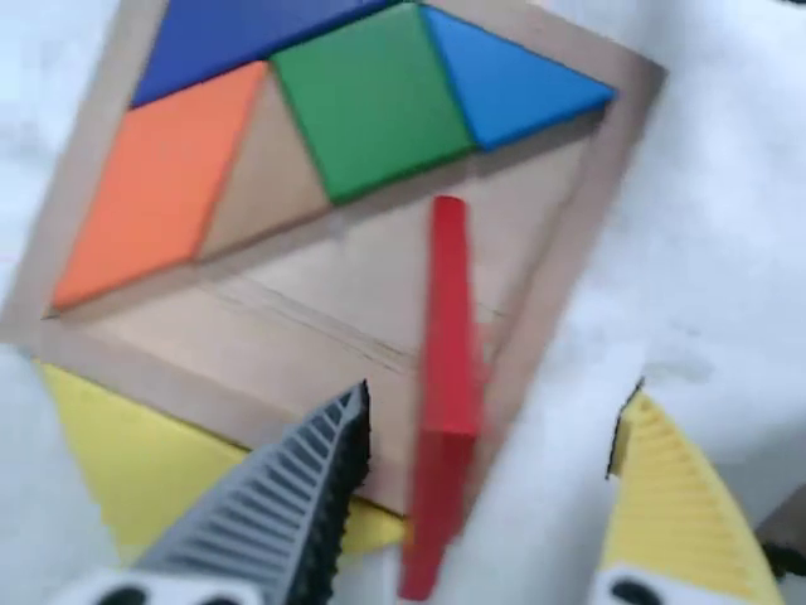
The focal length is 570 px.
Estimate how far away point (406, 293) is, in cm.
14.4
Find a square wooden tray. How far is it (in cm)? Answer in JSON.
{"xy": [593, 214], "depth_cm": 14.1}
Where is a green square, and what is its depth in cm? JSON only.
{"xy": [372, 100], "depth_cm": 13.4}
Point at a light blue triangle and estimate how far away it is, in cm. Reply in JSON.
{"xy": [504, 77], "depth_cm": 13.6}
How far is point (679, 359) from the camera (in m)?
0.145
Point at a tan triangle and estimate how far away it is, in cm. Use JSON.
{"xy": [260, 183], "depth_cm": 13.5}
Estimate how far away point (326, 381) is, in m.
0.144
